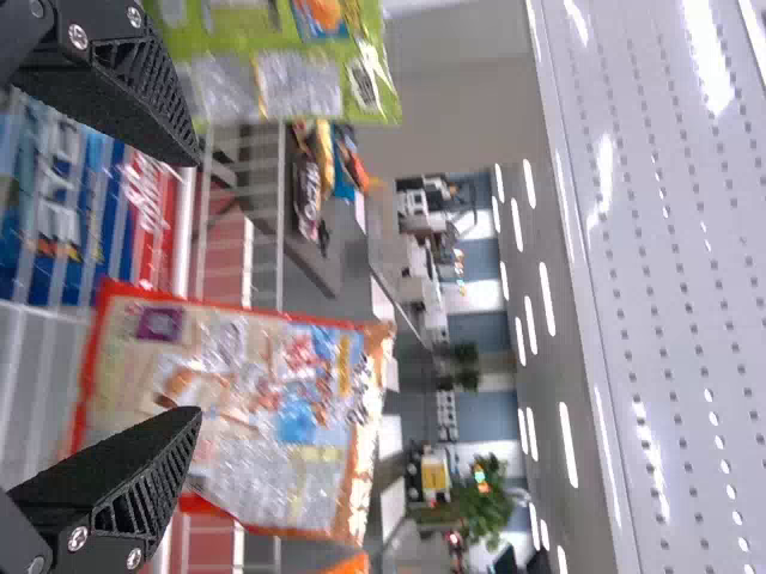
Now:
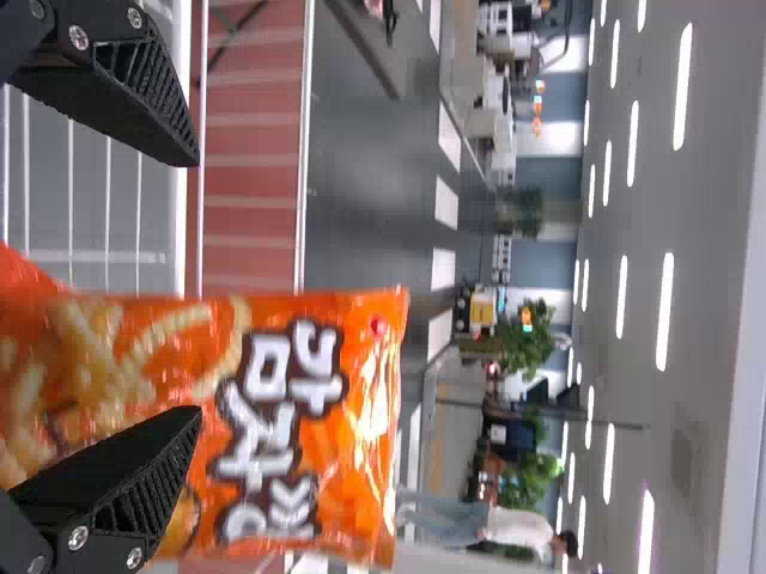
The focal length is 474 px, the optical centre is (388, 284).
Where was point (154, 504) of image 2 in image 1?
on the gripper
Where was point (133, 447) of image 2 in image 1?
on the gripper
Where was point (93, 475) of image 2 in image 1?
on the gripper
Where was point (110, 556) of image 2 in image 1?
on the gripper
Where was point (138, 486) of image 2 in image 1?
on the gripper
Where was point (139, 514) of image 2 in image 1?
on the gripper
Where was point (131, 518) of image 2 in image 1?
on the gripper
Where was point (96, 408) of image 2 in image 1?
out of view
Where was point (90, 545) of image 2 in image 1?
on the gripper
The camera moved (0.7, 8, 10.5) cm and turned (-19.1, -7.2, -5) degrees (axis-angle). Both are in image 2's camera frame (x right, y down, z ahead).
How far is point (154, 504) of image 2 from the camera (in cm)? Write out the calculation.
In image 1: it moves with the camera, so can't triangulate
Estimated depth ≈ 11.1 cm
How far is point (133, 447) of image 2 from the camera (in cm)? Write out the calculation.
In image 1: it moves with the camera, so can't triangulate
Estimated depth ≈ 11.6 cm
